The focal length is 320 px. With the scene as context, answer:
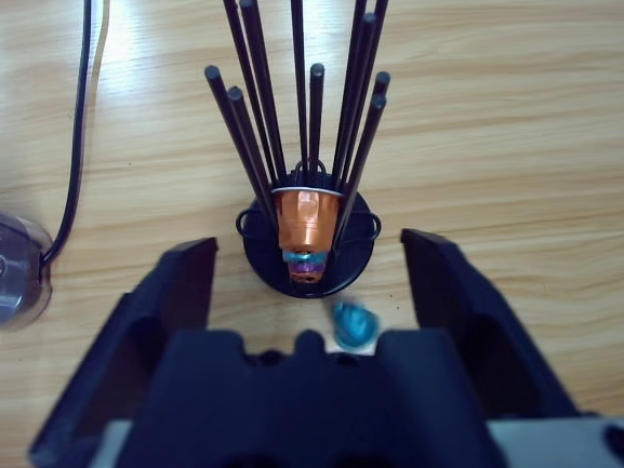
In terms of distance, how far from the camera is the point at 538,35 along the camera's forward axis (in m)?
0.336

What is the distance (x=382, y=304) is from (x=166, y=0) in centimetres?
37.4

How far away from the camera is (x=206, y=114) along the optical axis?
30.6 centimetres

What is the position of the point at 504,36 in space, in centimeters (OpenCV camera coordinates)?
(19.4, -19.9, 33.4)

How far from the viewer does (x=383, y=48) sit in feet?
1.077

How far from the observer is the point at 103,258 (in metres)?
0.267

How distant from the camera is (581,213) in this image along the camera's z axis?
0.932 feet

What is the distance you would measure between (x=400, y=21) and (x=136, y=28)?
0.872ft

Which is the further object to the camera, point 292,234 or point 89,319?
point 89,319

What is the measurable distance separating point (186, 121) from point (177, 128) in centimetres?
1.0

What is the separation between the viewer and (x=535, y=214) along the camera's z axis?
28.3 cm

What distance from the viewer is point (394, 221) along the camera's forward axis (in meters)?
0.279

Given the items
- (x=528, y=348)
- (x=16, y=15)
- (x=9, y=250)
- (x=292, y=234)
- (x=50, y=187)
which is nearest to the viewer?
(x=528, y=348)

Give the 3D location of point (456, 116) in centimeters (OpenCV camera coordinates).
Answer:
(13.5, -10.9, 30.8)

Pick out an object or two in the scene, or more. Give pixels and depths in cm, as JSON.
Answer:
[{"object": "orange capsule", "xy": [309, 219], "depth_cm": 14.0}, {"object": "loose blue capsule", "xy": [353, 324], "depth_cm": 24.2}, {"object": "black capsule rack", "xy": [356, 255], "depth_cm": 26.5}]

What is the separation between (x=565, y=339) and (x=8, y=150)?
0.514 m

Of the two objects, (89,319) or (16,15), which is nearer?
(89,319)

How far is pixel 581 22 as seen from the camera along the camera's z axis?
0.342 m
